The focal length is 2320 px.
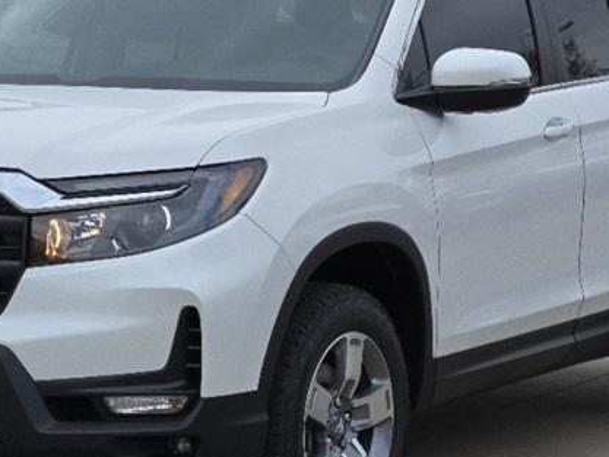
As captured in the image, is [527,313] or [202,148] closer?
[202,148]

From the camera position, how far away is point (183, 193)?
593 cm

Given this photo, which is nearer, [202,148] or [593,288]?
[202,148]

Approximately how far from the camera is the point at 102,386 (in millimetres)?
5846

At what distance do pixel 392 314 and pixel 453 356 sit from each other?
0.26 metres

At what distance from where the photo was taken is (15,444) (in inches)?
231

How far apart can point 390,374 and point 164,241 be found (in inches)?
39.6

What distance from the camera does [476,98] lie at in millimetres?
6774

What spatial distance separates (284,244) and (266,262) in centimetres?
9

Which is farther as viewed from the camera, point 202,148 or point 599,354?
point 599,354

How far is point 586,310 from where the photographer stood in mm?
7698

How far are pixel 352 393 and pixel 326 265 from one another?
36 cm

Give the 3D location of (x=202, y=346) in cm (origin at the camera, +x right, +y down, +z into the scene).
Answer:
(-26, 30, 586)

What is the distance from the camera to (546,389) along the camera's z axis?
948cm

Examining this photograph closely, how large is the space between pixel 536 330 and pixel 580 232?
41 cm

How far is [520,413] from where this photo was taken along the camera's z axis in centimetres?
890

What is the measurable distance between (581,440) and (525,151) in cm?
153

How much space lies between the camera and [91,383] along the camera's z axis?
584 cm

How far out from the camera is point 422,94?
681 cm

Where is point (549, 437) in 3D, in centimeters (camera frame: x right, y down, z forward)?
(88, 75, 845)

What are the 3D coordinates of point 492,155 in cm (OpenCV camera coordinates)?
(58, -22, 712)
